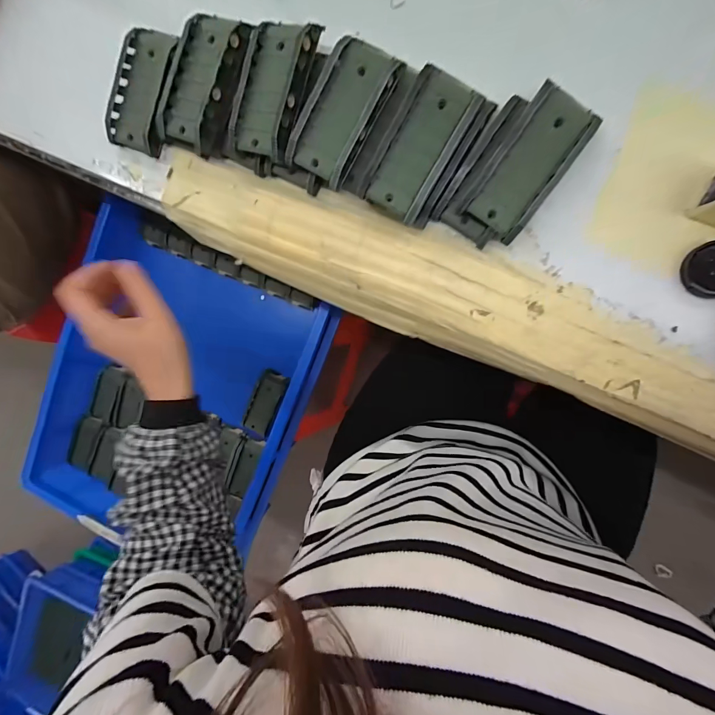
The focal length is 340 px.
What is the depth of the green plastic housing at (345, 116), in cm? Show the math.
Edges: (384, 51), (309, 193)
Physical size ≈ 11.4 cm
Size in pixels = √((384 − 309)² + (193 − 51)²) = 161 px
Depth = focal length × physical size / size in pixels = 340 × 11.4 / 161 = 24.1 cm
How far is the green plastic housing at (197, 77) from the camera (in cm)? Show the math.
Edges: (218, 17), (185, 147)
Physical size ≈ 10.3 cm
Size in pixels = √((218 − 185)² + (147 − 17)²) = 134 px
Depth = focal length × physical size / size in pixels = 340 × 10.3 / 134 = 26.1 cm
